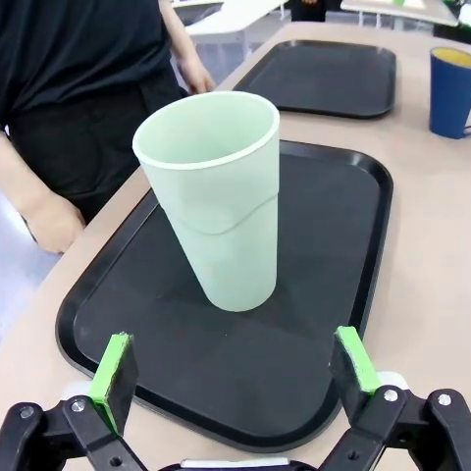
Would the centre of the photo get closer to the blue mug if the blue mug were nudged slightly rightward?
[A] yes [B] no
[B] no
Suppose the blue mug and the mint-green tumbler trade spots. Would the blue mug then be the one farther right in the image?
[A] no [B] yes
[A] no
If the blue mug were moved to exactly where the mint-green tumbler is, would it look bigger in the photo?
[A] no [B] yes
[B] yes
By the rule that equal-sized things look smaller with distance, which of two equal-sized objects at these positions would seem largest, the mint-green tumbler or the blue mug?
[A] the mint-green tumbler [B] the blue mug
[A] the mint-green tumbler
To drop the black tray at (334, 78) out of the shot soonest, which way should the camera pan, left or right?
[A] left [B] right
[A] left
